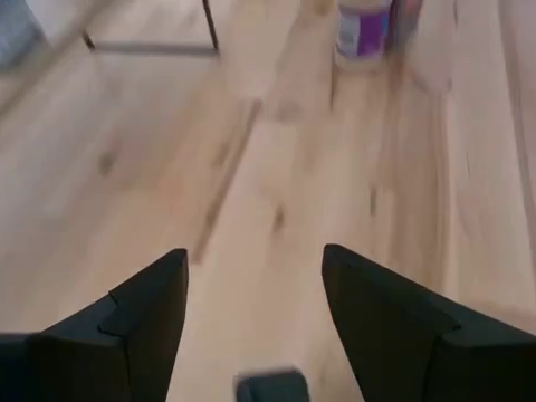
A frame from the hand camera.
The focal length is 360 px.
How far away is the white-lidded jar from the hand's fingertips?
0.321m.

